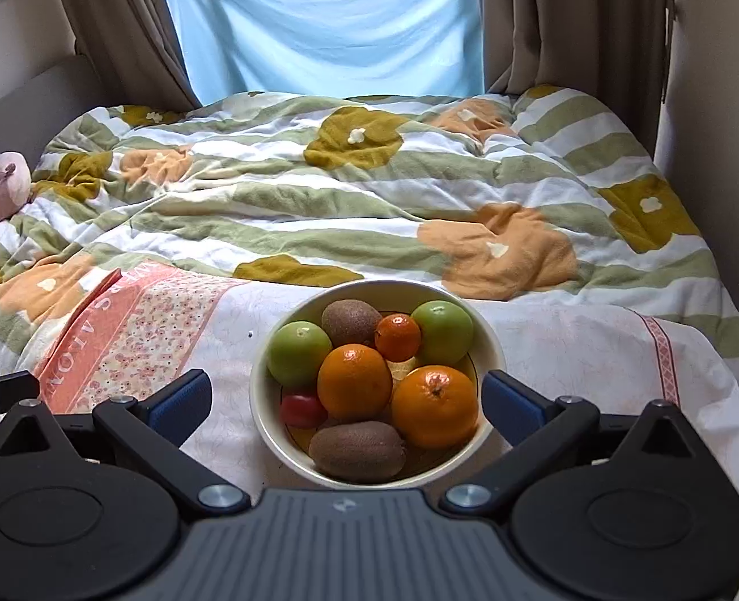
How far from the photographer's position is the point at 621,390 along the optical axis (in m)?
0.321

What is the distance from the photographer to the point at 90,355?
404 millimetres

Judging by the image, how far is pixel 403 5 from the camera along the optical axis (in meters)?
1.203

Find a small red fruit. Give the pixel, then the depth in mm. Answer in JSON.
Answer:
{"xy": [301, 409], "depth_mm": 315}

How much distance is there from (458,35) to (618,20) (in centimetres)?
57.5

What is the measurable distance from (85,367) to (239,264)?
0.432m

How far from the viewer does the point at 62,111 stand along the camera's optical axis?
1147 mm

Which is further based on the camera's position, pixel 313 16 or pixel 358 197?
pixel 313 16

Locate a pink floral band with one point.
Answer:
[153,329]

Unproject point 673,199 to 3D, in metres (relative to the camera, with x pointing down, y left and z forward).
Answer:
(-0.202, -0.662, 0.719)

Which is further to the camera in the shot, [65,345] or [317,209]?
[317,209]

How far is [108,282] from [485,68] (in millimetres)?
1232

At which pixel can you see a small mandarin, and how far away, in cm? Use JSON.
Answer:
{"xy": [398, 337], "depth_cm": 32.3}

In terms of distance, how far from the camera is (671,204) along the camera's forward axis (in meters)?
0.709

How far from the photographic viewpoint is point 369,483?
272mm

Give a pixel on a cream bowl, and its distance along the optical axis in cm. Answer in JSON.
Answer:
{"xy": [376, 286], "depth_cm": 39.5}

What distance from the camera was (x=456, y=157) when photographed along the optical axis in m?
0.849

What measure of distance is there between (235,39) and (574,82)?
1.242 m

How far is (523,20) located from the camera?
2.994 ft

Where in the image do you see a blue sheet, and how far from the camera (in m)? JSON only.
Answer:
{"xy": [330, 9], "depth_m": 1.250}

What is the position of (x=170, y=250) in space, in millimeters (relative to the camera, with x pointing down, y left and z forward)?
(-106, 438, 857)

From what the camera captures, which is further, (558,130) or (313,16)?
(313,16)
